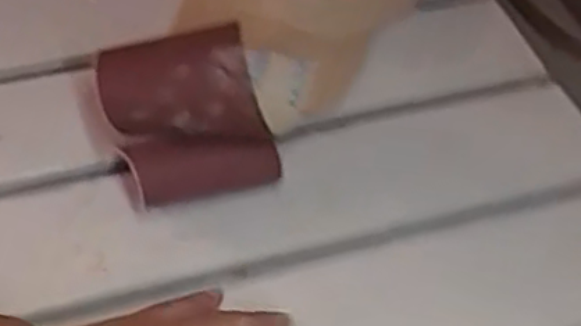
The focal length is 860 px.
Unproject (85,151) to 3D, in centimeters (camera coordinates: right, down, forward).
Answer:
(-14.8, -0.8, 60.8)

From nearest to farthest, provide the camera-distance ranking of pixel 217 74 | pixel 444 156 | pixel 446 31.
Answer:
pixel 217 74 → pixel 444 156 → pixel 446 31

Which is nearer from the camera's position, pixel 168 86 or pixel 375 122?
pixel 168 86

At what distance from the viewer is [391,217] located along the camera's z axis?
631mm

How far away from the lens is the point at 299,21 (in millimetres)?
671

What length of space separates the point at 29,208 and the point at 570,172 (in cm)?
40.3

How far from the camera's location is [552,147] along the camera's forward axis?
69.5 cm

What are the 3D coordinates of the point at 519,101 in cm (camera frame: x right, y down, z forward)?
(18.3, -5.0, 71.9)

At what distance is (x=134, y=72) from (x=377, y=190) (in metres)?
0.204

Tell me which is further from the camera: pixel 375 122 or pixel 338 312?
pixel 375 122

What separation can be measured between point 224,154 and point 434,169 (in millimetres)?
178

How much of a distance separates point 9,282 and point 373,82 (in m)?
0.328

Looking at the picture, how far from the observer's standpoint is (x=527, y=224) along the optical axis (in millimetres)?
650

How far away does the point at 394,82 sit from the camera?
0.705 meters

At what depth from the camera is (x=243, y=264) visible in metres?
0.581

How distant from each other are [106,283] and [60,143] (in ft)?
0.384

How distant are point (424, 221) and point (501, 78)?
0.163 metres

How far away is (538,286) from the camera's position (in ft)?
2.030

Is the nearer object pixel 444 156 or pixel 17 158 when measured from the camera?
pixel 17 158

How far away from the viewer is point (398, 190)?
645 millimetres

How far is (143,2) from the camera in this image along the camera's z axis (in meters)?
0.694

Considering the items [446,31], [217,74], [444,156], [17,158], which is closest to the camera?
[217,74]

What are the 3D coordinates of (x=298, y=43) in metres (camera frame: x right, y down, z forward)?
(0.006, -0.094, 0.677)
